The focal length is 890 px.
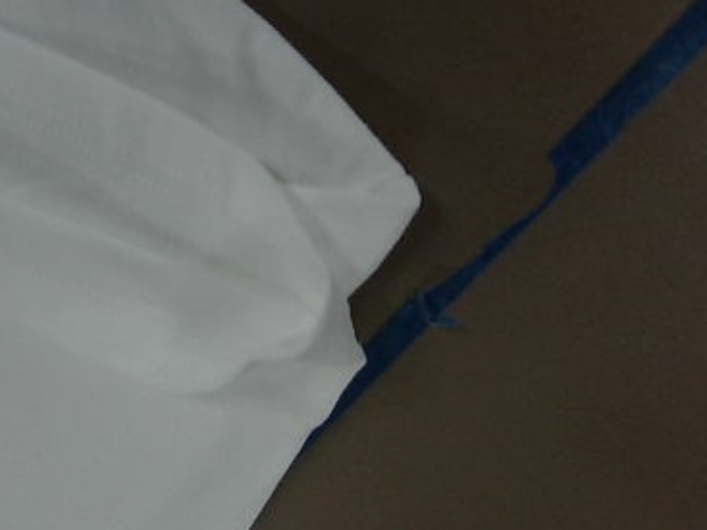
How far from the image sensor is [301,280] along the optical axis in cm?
25.6

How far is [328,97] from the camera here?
0.781 ft

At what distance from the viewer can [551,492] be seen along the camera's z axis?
28.4 centimetres

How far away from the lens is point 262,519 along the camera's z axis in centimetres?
29.4

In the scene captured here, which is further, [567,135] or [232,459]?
[232,459]

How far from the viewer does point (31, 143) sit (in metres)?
0.247

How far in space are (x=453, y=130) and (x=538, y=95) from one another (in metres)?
0.023

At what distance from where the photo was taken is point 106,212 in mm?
253

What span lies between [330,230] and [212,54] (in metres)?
0.058

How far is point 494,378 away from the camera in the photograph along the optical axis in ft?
0.887

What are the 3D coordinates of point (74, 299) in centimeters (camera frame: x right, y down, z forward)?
(-8.4, 1.1, 26.2)

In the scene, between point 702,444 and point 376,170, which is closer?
point 376,170

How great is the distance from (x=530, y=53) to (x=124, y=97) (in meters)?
0.109

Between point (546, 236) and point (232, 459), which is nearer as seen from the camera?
point (546, 236)

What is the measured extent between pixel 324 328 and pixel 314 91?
6.9cm

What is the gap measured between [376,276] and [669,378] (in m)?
0.089

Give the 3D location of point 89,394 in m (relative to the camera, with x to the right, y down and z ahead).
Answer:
(-0.083, 0.041, 0.276)

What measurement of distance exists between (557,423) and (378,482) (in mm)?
58

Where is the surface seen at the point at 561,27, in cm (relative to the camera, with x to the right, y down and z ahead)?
(5.3, -6.0, 23.2)

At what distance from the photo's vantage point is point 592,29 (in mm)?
232

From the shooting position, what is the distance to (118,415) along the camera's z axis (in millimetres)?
278
